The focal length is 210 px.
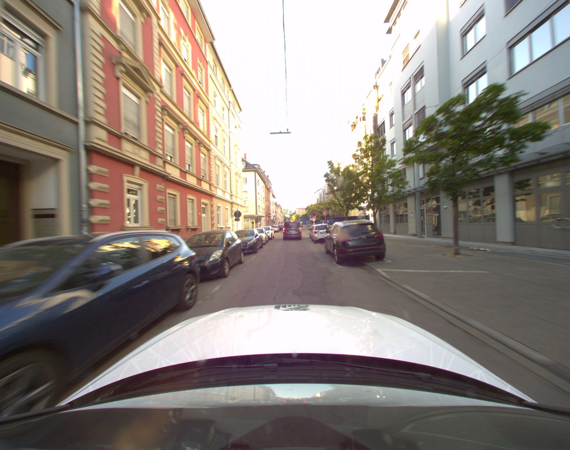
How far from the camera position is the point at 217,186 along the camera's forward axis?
18945 mm

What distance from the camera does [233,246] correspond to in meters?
7.72

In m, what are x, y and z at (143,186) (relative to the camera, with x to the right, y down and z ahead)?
(-6.37, -1.62, 9.33)

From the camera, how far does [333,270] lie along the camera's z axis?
7085 mm

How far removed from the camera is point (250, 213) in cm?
4253

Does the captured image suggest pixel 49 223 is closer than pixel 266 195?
Yes

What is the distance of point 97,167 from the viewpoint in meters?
7.02

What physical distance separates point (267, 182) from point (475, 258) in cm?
5939

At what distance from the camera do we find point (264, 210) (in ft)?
177

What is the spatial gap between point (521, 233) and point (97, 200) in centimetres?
1696

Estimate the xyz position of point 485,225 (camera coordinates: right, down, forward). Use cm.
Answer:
(1043, 10, 1132)

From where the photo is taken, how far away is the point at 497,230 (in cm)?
1051

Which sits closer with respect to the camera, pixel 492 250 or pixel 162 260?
pixel 162 260

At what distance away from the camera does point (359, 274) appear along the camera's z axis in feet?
21.8

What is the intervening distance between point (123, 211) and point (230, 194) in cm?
1530

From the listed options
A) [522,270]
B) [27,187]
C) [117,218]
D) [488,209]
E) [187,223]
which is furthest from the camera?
[187,223]

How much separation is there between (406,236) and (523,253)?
10629mm

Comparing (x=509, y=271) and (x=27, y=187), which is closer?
(x=509, y=271)

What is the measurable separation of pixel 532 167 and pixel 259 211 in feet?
134

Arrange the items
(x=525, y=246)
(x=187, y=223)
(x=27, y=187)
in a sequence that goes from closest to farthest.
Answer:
(x=27, y=187)
(x=525, y=246)
(x=187, y=223)

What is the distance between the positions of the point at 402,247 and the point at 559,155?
642cm

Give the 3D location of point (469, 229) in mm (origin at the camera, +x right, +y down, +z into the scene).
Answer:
(10462, 339, 12344)

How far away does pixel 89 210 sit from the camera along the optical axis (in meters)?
6.88
